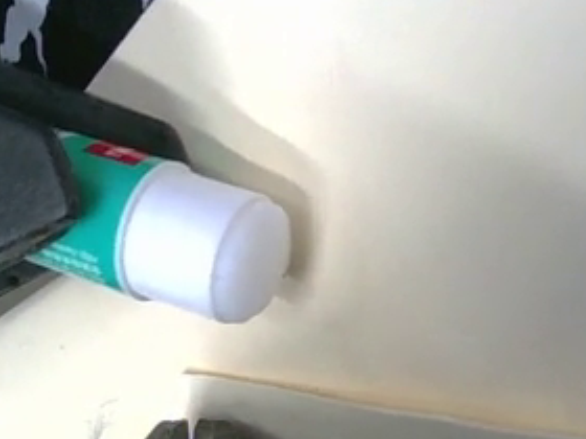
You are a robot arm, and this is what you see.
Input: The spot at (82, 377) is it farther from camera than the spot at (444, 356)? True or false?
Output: true
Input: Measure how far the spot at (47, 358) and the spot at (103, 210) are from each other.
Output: roughly 8.5 cm
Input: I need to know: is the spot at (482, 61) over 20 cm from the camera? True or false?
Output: false
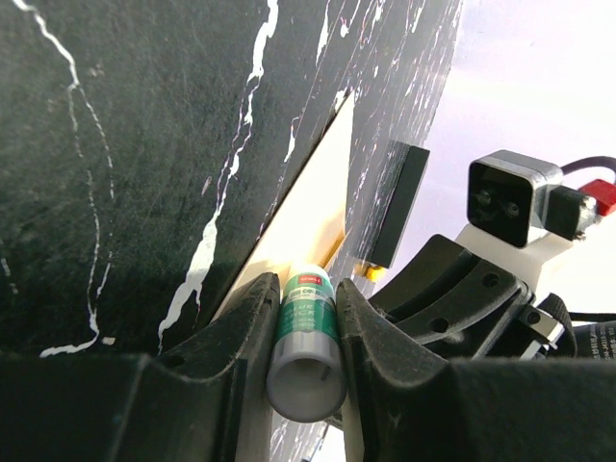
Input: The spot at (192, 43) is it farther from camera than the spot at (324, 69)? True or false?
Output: false
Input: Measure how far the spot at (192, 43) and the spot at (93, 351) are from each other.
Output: roughly 5.8 cm
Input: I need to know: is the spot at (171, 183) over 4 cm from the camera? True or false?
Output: true
